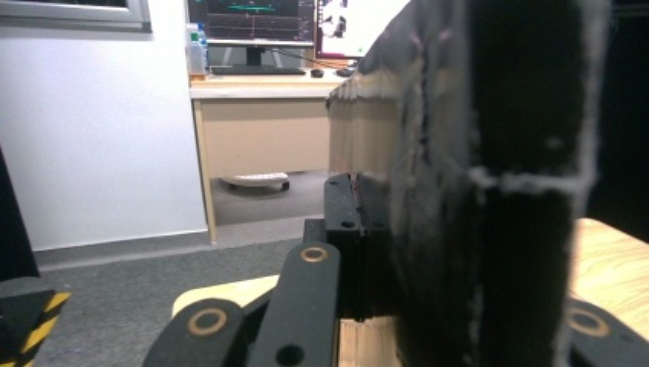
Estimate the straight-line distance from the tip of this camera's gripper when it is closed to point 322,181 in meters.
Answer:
2.10

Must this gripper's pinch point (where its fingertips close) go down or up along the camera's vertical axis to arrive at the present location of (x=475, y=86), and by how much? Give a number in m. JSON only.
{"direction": "up", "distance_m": 0.019}

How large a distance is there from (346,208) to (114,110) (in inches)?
54.78

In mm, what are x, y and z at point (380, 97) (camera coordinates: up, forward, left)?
(21, 81, -14)

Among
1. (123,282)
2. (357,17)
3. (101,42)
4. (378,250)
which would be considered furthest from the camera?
(357,17)

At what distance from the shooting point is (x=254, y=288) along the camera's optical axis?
451 mm

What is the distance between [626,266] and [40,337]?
1530mm

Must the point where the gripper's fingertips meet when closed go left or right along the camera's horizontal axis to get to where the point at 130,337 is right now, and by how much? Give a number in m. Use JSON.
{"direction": "left", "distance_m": 0.635}

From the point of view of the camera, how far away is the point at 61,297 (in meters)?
1.21

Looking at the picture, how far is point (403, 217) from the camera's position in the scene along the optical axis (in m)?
0.07

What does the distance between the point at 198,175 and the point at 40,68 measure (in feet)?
2.05

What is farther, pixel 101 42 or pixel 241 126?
pixel 241 126

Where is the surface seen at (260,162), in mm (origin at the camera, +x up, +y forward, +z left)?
(90, 1480, 279)

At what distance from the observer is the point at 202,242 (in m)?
1.53

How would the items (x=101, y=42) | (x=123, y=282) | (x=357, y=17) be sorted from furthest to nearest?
(x=357, y=17)
(x=123, y=282)
(x=101, y=42)

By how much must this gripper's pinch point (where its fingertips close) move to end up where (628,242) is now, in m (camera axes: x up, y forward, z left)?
(-0.102, 0.490, -0.548)

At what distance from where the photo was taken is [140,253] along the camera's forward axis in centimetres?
145.5

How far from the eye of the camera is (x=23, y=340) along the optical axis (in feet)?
3.38

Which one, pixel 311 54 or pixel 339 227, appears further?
pixel 311 54

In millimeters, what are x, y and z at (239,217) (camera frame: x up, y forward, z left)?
(-185, 1750, 443)

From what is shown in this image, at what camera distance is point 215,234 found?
1530mm

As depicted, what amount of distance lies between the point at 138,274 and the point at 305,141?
88.8 centimetres

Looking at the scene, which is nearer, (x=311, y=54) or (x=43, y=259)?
(x=43, y=259)

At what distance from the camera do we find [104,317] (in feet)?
3.72

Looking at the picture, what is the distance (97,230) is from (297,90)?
1.02m

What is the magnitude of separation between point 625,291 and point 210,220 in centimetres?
139.0

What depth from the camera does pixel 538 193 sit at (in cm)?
4.0
